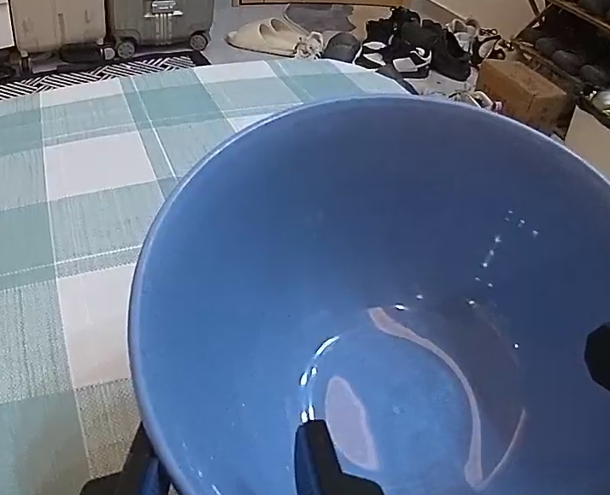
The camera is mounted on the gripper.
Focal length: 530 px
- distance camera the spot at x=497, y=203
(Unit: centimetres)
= 17.8
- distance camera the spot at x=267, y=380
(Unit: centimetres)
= 16.6
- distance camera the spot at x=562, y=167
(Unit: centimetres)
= 15.9
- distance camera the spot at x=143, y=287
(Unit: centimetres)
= 11.8
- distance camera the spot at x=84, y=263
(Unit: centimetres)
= 31.3
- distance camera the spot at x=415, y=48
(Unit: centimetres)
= 198.4
